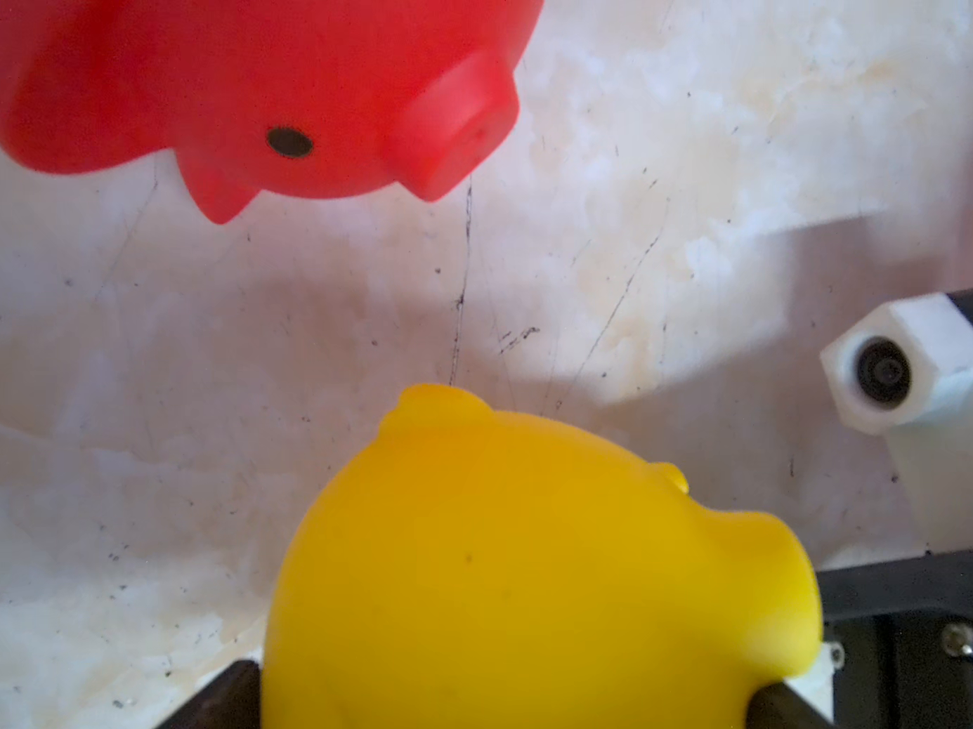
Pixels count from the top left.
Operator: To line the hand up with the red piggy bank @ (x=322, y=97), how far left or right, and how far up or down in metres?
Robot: left: 0.027, up: 0.097
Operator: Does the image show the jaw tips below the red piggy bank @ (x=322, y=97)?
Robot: yes
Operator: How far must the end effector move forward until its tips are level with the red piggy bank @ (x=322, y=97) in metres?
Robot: 0.029
